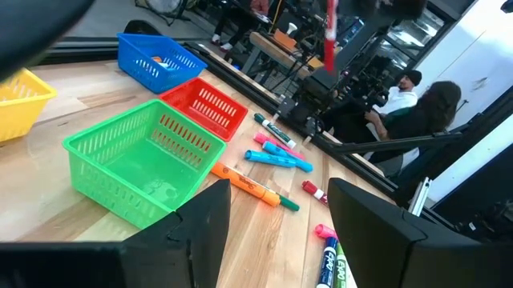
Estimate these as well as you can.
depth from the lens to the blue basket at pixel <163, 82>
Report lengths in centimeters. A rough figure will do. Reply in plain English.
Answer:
Roughly 45 cm from the viewpoint.
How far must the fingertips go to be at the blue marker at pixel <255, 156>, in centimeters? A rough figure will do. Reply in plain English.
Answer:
It measures 35 cm.
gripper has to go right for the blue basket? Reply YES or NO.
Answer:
NO
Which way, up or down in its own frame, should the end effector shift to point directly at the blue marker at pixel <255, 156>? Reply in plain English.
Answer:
Move the gripper down.
